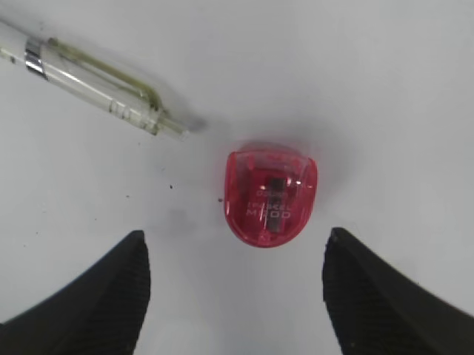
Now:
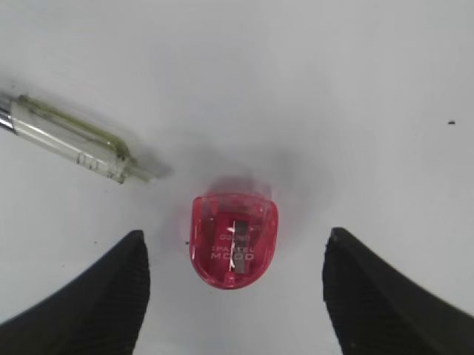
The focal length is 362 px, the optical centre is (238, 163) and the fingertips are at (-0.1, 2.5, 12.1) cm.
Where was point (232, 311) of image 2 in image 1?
[264, 270]
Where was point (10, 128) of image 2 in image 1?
[40, 72]
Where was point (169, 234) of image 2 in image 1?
[202, 189]
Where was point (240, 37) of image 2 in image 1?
out of view
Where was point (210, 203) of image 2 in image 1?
[246, 159]
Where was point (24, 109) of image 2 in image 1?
[53, 53]
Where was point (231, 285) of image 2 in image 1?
[266, 243]
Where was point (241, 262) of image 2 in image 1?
[277, 220]
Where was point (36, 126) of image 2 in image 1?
[67, 72]
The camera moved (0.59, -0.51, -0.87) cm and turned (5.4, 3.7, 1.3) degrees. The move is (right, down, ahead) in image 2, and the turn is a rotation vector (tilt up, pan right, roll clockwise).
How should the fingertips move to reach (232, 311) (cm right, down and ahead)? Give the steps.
Same point in image 1: (264, 270)
Lens distortion: small
Corrected for the turn = (264, 270) rotated by (-5.4, -3.7, -1.3) degrees = (244, 308)
Parallax in x = 244 - 232 = 12 px
Pixels from centre = 244 - 238 = 6 px
Depth = (focal length * move right - pixels from centre * move ahead) / parallax = (362 * 0.59 - 6 * (-0.87)) / 12 = (213.58 - (-5.22)) / 12 = 218.8 / 12 = 18.2 cm
Right of the camera = (x - centre x) * depth / focal length = (232 - 238) * 18.2 / 362 = -0.3 cm
Down from the camera = (y - centre y) * depth / focal length = (311 - 163) * 18.2 / 362 = 7.4 cm
Offset = (right, down, depth) - fingertips = (-0.3, 7.4, 18.2) - (-0.1, 2.5, 12.1) = (-0.2, 4.9, 6.1) cm
Between the fingers? no
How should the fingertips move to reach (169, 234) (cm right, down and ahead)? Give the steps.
Same point in image 1: (202, 189)
Lens distortion: small
Corrected for the turn = (202, 189) rotated by (-5.4, -3.7, -1.3) degrees = (179, 225)
Parallax in x = 179 - 169 = 10 px
Pixels from centre = 179 - 238 = -59 px
Depth = (focal length * move right - pixels from centre * move ahead) / parallax = (362 * 0.59 - (-59) * (-0.87)) / 10 = (213.58 - 51.33) / 10 = 162.25 / 10 = 16.2 cm
Right of the camera = (x - centre x) * depth / focal length = (169 - 238) * 16.2 / 362 = -3.1 cm
Down from the camera = (y - centre y) * depth / focal length = (234 - 163) * 16.2 / 362 = 3.2 cm
Offset = (right, down, depth) - fingertips = (-3.1, 3.2, 16.2) - (-0.1, 2.5, 12.1) = (-3.0, 0.7, 4.1) cm
Between the fingers? no
